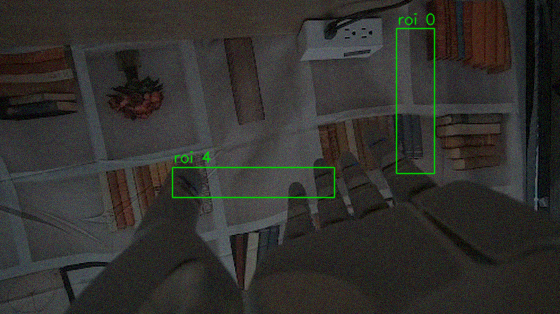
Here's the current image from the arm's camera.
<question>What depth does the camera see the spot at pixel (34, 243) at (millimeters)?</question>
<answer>~490 millimeters.</answer>
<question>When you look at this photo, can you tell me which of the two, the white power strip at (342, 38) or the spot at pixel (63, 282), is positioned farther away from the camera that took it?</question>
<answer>The spot at pixel (63, 282).</answer>
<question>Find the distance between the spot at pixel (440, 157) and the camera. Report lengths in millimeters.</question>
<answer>~497 millimeters.</answer>
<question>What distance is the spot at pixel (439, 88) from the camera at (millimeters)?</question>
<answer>~478 millimeters.</answer>
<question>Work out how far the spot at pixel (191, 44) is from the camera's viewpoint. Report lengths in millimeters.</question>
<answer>~482 millimeters.</answer>
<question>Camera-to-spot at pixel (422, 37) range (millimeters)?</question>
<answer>~469 millimeters.</answer>
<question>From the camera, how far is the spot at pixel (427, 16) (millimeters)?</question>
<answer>~462 millimeters.</answer>
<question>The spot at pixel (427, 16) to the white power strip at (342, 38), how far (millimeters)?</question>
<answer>~183 millimeters.</answer>
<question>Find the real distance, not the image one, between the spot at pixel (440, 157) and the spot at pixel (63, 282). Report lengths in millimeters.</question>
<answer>~764 millimeters.</answer>
